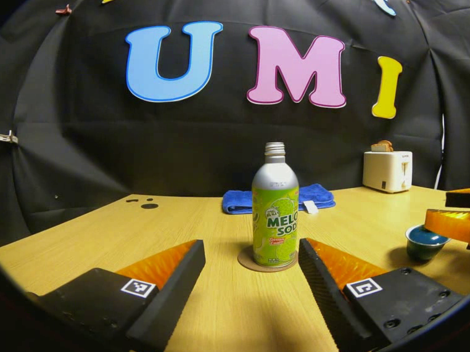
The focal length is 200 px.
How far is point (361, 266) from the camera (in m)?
0.086
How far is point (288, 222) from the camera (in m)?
0.219
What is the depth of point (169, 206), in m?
0.520
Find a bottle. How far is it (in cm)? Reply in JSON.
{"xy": [275, 209], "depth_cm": 21.6}
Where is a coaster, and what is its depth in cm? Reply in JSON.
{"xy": [247, 261], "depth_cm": 24.3}
